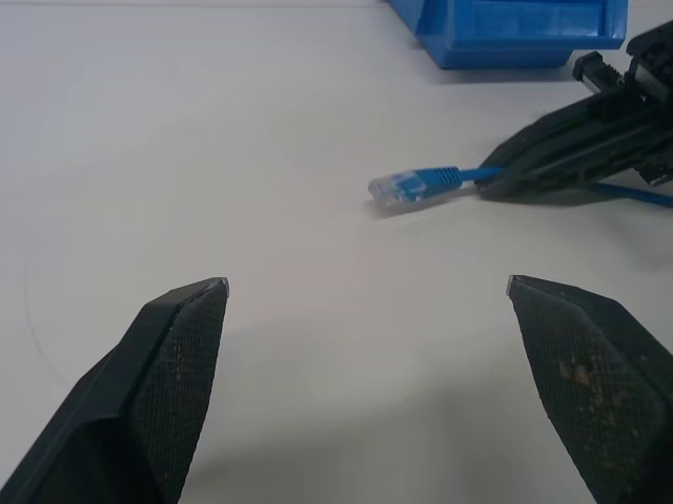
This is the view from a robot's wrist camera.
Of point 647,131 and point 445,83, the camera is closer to point 647,131.
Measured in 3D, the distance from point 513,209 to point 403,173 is 61mm.
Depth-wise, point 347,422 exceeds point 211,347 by 23mm.
